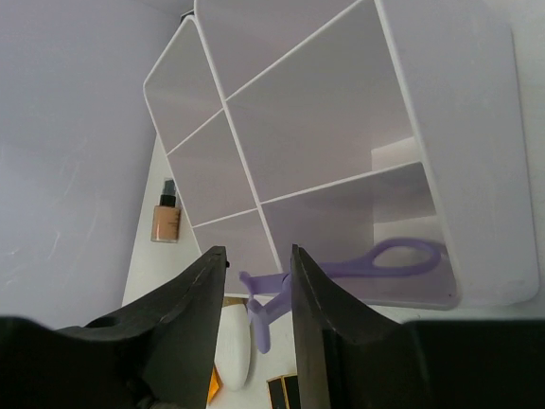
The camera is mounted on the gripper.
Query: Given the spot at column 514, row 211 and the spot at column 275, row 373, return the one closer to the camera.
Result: spot at column 514, row 211
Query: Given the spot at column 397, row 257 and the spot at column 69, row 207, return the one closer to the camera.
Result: spot at column 397, row 257
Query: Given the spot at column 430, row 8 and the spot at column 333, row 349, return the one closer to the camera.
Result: spot at column 333, row 349
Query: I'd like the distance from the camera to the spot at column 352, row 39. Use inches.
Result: 5.4
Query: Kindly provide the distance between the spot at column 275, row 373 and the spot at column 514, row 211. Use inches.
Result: 9.2
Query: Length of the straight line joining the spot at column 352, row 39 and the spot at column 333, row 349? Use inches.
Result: 4.7
